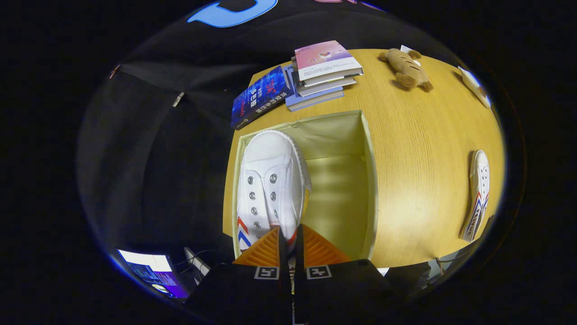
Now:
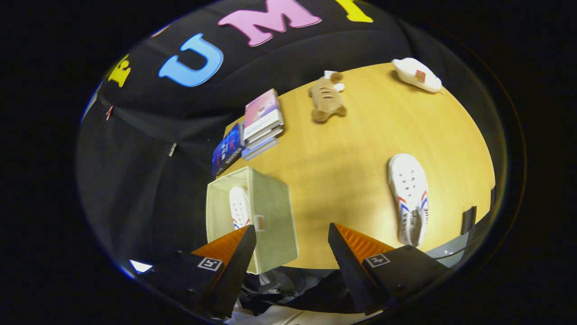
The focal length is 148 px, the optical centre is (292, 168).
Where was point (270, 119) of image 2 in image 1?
[347, 65]
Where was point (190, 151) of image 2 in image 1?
[200, 102]
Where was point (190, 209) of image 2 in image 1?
[190, 174]
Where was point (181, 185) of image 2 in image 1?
[184, 143]
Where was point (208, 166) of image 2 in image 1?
[219, 118]
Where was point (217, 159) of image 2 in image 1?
[241, 107]
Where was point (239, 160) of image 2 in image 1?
[278, 110]
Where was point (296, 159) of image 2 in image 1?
[376, 120]
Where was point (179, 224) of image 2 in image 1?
[176, 192]
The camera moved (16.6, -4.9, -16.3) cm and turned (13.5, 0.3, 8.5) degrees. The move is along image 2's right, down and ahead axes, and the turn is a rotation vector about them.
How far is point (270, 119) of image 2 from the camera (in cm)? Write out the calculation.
Match in image 1: (347, 65)
Lens distortion: too large to triangulate
Depth by eye ≈ 47.1 cm
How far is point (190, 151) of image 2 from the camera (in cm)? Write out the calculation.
Match in image 1: (200, 102)
Lens distortion: too large to triangulate
Depth by eye ≈ 94.0 cm
